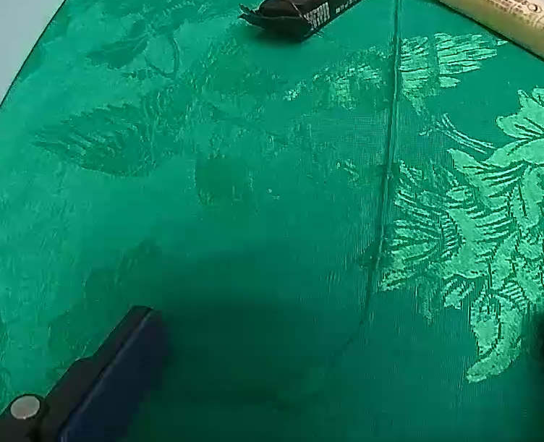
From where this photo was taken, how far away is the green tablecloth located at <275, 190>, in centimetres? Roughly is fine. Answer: About 14 centimetres
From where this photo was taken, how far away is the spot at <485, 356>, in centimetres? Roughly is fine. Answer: About 10 centimetres
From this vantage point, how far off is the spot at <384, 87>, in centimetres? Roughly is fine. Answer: About 15 centimetres
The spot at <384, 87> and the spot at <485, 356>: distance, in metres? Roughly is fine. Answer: About 0.10 metres
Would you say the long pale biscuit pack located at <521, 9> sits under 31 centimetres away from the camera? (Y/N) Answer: Y
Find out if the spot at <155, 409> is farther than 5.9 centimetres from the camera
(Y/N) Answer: Y
